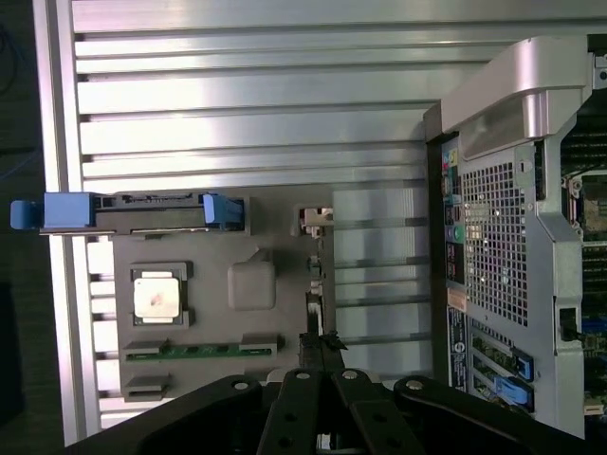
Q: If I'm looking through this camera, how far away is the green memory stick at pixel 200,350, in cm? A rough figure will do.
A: Looks like 36 cm.
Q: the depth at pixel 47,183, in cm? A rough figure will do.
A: Roughly 37 cm from the viewpoint.
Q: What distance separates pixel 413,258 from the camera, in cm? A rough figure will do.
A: I'd say 38 cm.
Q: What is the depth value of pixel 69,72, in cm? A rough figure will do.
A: 37 cm, roughly.
